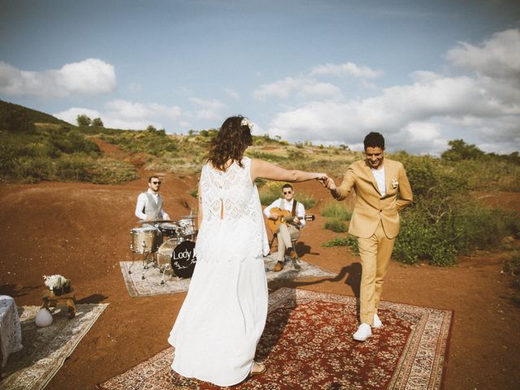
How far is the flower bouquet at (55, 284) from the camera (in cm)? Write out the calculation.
Edge pixels: (43, 283), (70, 283)
True size ~ 38.7 cm
Size in pixels = 70 - 43 = 27 px
Focal length ~ 340 px
Distance = focal length * true size / size in pixels = 340 * 38.7 / 27 = 487.3 cm
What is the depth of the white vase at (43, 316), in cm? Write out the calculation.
Edge pixels: (43, 307), (43, 327)
True size ~ 27.1 cm
Size in pixels = 327 - 307 = 20 px
Distance = focal length * true size / size in pixels = 340 * 27.1 / 20 = 460.7 cm
